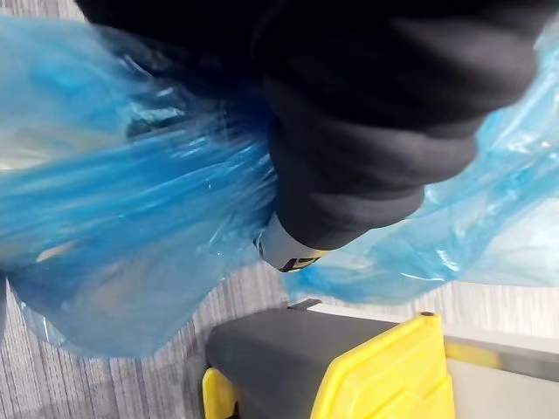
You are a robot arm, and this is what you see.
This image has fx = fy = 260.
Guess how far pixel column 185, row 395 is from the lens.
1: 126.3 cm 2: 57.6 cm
2
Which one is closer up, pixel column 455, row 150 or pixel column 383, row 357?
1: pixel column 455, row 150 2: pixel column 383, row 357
1
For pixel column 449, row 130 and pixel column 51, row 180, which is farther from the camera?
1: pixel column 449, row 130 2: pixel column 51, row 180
2
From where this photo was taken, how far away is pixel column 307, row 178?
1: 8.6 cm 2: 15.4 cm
1
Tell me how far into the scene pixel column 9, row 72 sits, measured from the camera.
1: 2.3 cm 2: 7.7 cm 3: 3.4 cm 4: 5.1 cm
2
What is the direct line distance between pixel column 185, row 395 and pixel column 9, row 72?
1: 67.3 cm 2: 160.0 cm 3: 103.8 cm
1
